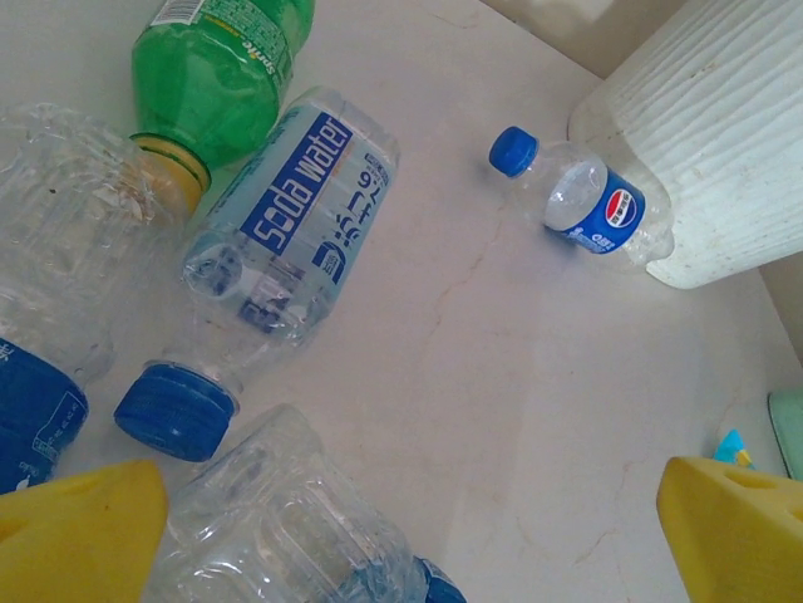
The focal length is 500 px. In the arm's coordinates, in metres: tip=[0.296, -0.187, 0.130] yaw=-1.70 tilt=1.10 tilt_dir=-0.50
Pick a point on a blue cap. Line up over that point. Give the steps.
Blue cap: at (173, 408)
Going straight down, the gripper lands at: (294, 514)
Gap right in the image ≈ -0.032 m
Gap up in the image ≈ 0.029 m
Image right, in the arm's axes = (cos(yaw), sin(yaw)) = (cos(-1.70), sin(-1.70)) = (-0.129, -0.992)
Image up, in the arm's axes = (-sin(yaw), cos(yaw)) = (0.992, -0.129)
Move = gap right × image right + gap up × image up = -0.032 × (-0.129, -0.992) + 0.029 × (0.992, -0.129) = (0.033, 0.028) m
New position = tip + move = (0.296, -0.187) + (0.033, 0.028) = (0.329, -0.159) m
Length of the move = √(0.033² + 0.028²) = 0.043 m
Lined up to begin with (within 0.02 m)? 0.043 ≥ 0.02, so no
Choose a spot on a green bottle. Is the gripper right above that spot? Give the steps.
Green bottle: at (213, 59)
Going straight down, the gripper lands at: (294, 514)
Gap right in the image ≈ -0.051 m
Gap up in the image ≈ 0.157 m
Image right, in the arm's axes = (cos(yaw), sin(yaw)) = (cos(-1.70), sin(-1.70)) = (-0.129, -0.992)
Image up, in the arm's axes = (-sin(yaw), cos(yaw)) = (0.992, -0.129)
Move = gap right × image right + gap up × image up = -0.051 × (-0.129, -0.992) + 0.157 × (0.992, -0.129) = (0.162, 0.030) m
New position = tip + move = (0.296, -0.187) + (0.162, 0.030) = (0.458, -0.157) m
Length of the move = √(0.162² + 0.030²) = 0.165 m
Lined up (within 0.02 m)? 0.165 ≥ 0.02, so no
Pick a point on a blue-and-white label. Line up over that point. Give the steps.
Blue-and-white label: at (611, 222)
Going straight down, the gripper lands at: (294, 514)
Gap right in the image ≈ 0.217 m
Gap up in the image ≈ 0.204 m
Image right, in the arm's axes = (cos(yaw), sin(yaw)) = (cos(-1.70), sin(-1.70)) = (-0.129, -0.992)
Image up, in the arm's axes = (-sin(yaw), cos(yaw)) = (0.992, -0.129)
Move = gap right × image right + gap up × image up = 0.217 × (-0.129, -0.992) + 0.204 × (0.992, -0.129) = (0.174, -0.242) m
New position = tip + move = (0.296, -0.187) + (0.174, -0.242) = (0.470, -0.429) m
Length of the move = √(0.174² + (-0.242)²) = 0.298 m
Lined up to begin with (within 0.02 m)? 0.298 ≥ 0.02, so no
